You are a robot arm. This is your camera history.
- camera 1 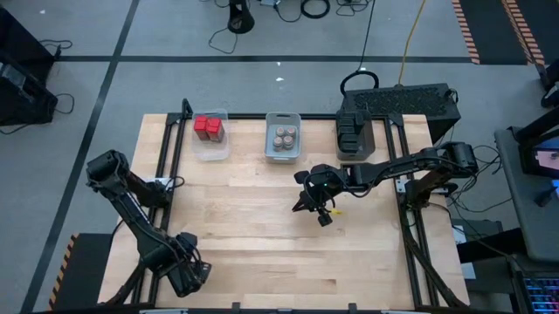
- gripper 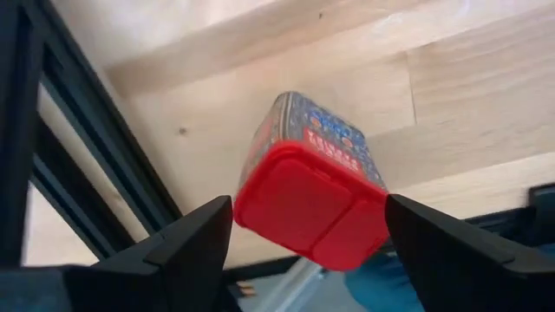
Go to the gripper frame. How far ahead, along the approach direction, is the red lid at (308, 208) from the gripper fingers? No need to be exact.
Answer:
Looks like 6 mm.
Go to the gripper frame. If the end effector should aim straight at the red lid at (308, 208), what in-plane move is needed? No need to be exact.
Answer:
Go 2 mm to the right and 4 mm down.
